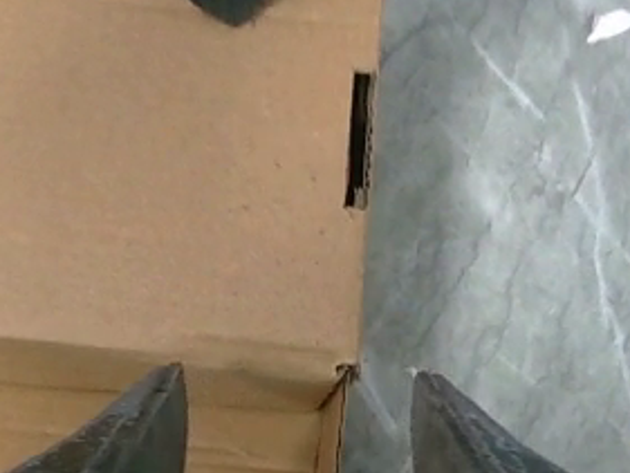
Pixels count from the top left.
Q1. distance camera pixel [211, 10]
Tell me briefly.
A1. Somewhere near 178 millimetres.

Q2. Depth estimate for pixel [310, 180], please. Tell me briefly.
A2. Looks like 171 millimetres.

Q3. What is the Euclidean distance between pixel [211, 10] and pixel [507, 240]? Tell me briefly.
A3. Straight line: 97 millimetres.

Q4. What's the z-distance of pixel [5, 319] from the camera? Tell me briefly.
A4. Approximately 160 millimetres.

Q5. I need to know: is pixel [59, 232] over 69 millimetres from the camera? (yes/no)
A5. Yes

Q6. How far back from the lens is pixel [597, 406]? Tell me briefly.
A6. Roughly 215 millimetres from the viewpoint.

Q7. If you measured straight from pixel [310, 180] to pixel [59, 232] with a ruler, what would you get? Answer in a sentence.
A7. They're about 49 millimetres apart.

